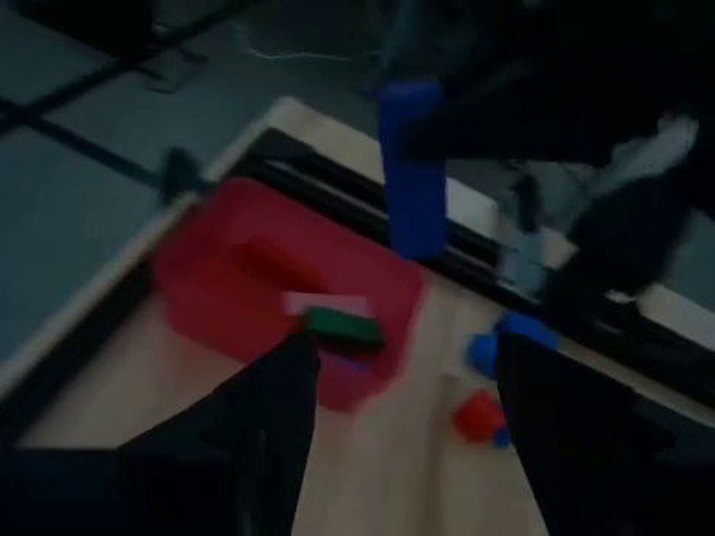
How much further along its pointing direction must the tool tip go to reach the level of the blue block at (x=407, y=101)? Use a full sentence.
The approach depth from the fingertips to the blue block at (x=407, y=101) is about 10.4 cm.
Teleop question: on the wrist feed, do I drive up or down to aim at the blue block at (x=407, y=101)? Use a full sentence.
In the wrist camera image, pointing straight at the blue block at (x=407, y=101) requires the gripper to move up.
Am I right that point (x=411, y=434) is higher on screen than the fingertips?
No.
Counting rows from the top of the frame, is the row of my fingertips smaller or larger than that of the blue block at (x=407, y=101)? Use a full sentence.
The row number is larger for the fingertips.
